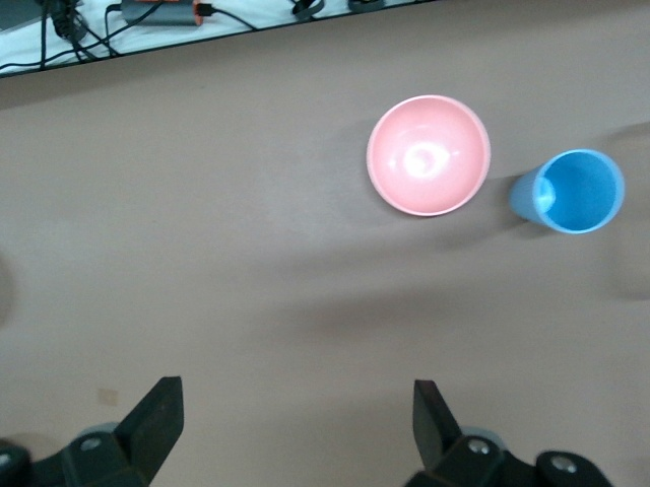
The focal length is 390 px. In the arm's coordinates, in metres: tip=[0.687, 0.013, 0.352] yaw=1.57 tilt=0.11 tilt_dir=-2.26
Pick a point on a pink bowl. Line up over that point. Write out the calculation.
Pink bowl: pixel (428, 156)
Going straight down, the gripper lands at: (340, 277)
Offset right in the image ≈ 0.112 m
Offset up in the image ≈ 0.152 m
Image right, in the arm's axes = (cos(yaw), sin(yaw)) = (cos(1.57), sin(1.57)) = (0.001, 1.000)
Image up, in the arm's axes = (-sin(yaw), cos(yaw)) = (-1.000, 0.001)
Move = offset right · image right + offset up · image up = 0.112 · (0.001, 1.000) + 0.152 · (-1.000, 0.001) = (-0.152, 0.112) m
New position = tip + move = (0.687, 0.013) + (-0.152, 0.112) = (0.535, 0.125) m
Length of the move = √((-0.152)² + 0.112²) = 0.189 m
Lined up before the move (within 0.02 m)? 0.189 ≥ 0.02, so no
